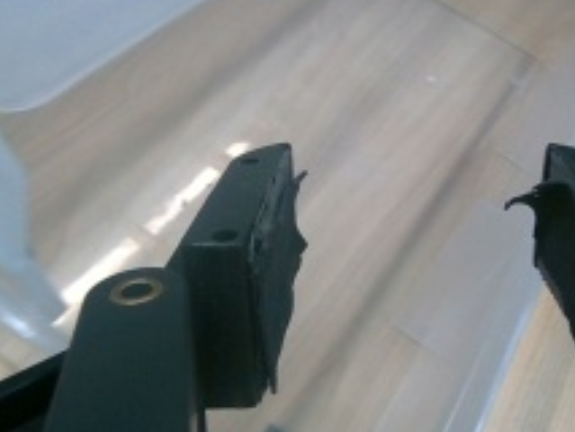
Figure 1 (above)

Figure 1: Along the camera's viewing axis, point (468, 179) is 288 millimetres out.
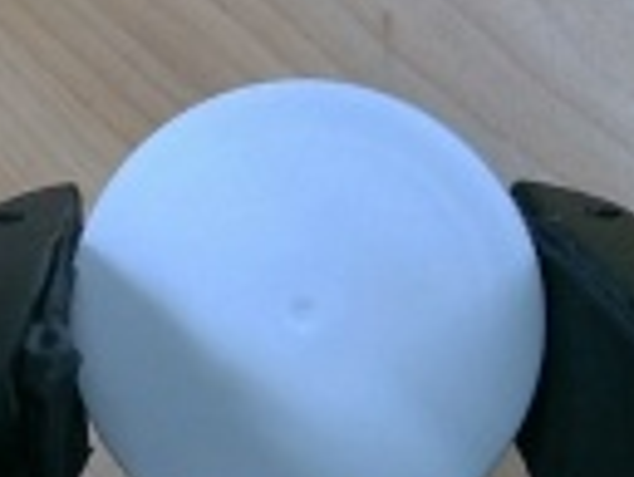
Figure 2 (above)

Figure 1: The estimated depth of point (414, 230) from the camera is 267 millimetres.
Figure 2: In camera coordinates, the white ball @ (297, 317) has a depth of 80 millimetres.
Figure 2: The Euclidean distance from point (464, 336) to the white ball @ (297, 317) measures 13 millimetres.
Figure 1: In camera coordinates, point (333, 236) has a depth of 260 millimetres.
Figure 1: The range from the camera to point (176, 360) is 65 millimetres.
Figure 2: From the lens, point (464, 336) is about 81 millimetres away.
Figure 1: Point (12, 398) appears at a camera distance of 73 millimetres.
